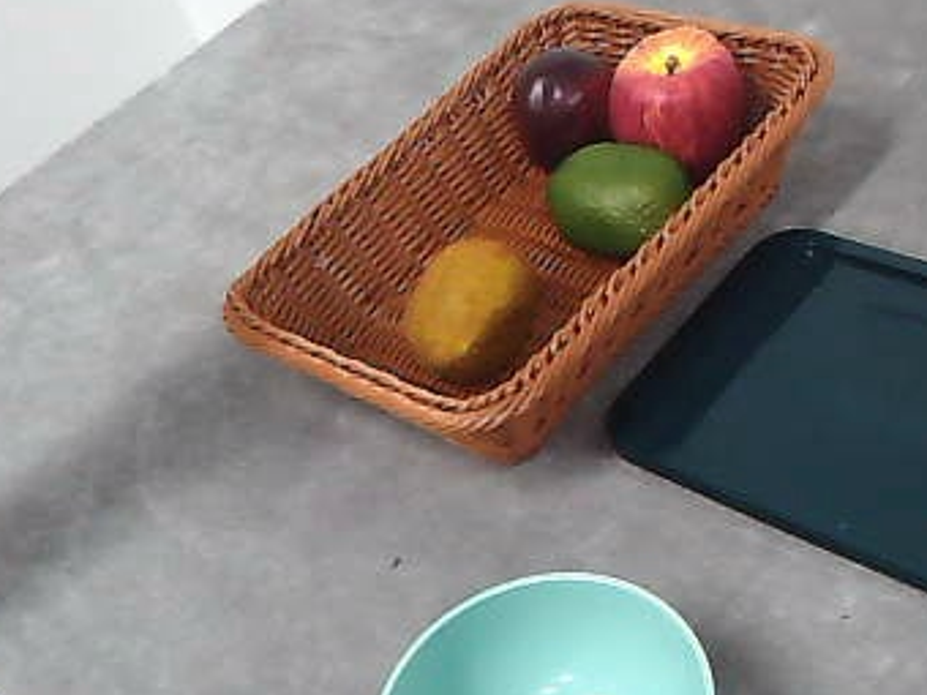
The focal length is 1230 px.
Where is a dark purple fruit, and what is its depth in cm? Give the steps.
Position in the image: (563, 85)
Edge pixels: (513, 103), (606, 112)
Size in the image = sqrt((606 - 513)**2 + (112 - 103)**2) = 93 px
True size ~ 5.1 cm
Distance = focal length * true size / size in the image = 1230 * 5.1 / 93 = 67.5 cm
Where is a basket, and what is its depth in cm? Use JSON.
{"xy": [320, 303], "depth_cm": 63.1}
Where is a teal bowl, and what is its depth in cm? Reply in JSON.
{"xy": [557, 671], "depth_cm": 45.9}
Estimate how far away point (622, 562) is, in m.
0.518
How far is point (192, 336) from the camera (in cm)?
69.0
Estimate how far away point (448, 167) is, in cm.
66.3
